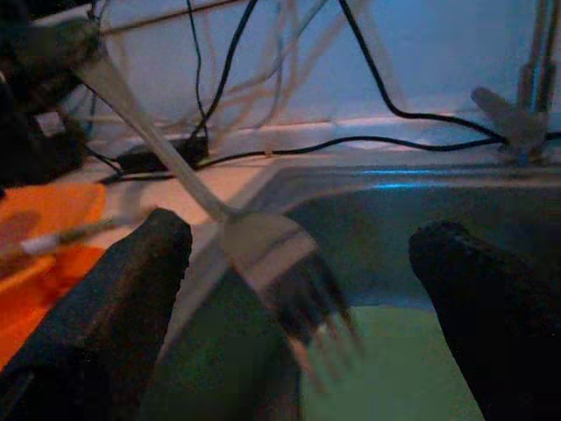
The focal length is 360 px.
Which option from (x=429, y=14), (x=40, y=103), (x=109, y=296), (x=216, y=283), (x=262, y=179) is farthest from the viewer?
(x=262, y=179)

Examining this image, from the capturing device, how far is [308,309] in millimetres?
124

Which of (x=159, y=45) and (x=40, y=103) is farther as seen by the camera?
(x=159, y=45)

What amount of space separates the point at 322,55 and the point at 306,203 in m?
0.18

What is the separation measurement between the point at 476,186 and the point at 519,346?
30.4 centimetres

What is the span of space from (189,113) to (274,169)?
0.580 ft

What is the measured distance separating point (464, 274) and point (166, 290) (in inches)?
2.72

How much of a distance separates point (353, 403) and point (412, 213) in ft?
0.64

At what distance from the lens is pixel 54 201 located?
316 mm

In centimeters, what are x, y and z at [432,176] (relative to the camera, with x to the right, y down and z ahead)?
(15.5, -2.6, 35.4)

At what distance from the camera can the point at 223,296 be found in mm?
279

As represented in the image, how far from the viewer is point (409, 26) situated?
0.36 m

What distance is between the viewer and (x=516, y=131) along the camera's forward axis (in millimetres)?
309

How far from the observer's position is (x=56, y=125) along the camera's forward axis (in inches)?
7.98

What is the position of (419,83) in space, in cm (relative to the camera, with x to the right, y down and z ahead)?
(15.6, -13.3, 38.9)

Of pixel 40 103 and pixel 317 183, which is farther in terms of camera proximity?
pixel 317 183

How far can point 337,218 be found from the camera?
1.234ft

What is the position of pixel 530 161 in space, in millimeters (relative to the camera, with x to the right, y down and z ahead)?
(244, -39, 335)

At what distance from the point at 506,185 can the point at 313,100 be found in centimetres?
24.5

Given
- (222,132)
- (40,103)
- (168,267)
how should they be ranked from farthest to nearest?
(222,132)
(40,103)
(168,267)

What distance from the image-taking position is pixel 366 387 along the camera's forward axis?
0.33 meters

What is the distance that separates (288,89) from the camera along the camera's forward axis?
1.497 feet
